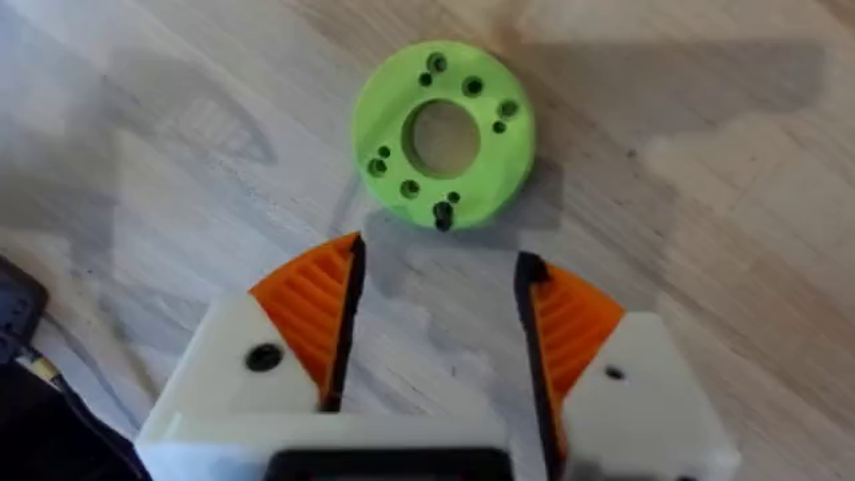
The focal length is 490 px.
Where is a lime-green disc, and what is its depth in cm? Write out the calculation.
Position in the image: (437, 71)
Edges: (378, 69), (508, 199)
Apparent size = sqrt((508 - 378)^2 + (199 - 69)^2) = 184 px
Real size ≈ 8.6 cm
Distance from the camera = focal length * real size / apparent size = 490 * 8.6 / 184 = 22.9 cm
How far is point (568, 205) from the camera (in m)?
0.25
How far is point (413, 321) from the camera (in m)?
0.28
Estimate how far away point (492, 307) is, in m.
0.27
